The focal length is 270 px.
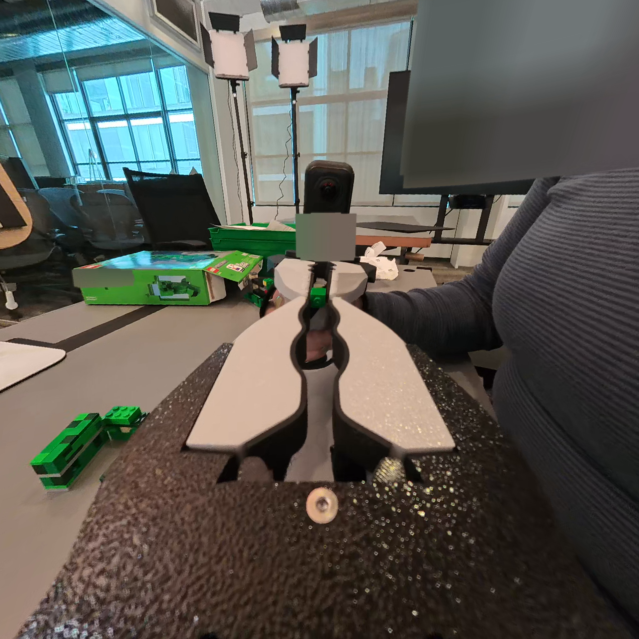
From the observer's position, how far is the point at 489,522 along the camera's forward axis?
0.05 m

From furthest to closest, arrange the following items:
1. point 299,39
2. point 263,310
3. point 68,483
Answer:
point 299,39
point 263,310
point 68,483

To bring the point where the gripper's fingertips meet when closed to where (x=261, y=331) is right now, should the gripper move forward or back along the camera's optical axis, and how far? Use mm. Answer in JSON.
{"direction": "back", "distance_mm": 42}

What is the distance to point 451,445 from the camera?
64 mm

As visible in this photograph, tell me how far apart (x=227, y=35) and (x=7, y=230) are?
2071 mm

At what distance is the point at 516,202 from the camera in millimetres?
3477

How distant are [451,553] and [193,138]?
5471mm

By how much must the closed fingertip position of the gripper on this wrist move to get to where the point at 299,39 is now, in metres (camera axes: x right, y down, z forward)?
(-0.132, -1.828, 1.615)

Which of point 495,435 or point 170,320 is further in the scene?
point 170,320

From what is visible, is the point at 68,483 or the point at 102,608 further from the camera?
the point at 68,483

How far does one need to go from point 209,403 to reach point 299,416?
25 mm

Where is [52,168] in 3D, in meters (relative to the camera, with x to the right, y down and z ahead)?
(-4.445, -2.514, 4.456)

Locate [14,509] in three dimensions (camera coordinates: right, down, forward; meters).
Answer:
(-0.220, 0.137, 0.194)

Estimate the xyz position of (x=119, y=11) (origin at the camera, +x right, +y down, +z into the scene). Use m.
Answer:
(-1.828, -2.813, 2.448)

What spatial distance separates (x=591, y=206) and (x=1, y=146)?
7081mm

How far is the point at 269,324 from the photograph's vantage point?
0.10 m

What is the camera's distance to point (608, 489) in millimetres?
151

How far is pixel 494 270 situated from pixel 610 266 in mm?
185

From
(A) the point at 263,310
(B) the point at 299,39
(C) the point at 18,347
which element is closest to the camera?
(A) the point at 263,310

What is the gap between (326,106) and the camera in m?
3.73

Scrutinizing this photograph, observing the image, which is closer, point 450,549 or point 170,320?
point 450,549

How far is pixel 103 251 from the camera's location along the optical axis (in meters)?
3.10

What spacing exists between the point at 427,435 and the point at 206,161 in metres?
4.93

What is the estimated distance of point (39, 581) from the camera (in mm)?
157

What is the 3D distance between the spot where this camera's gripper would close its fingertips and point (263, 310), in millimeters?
213

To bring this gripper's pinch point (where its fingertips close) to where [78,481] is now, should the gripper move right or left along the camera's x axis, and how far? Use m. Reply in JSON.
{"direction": "left", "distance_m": 0.192}

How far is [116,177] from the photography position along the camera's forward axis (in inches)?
185.07
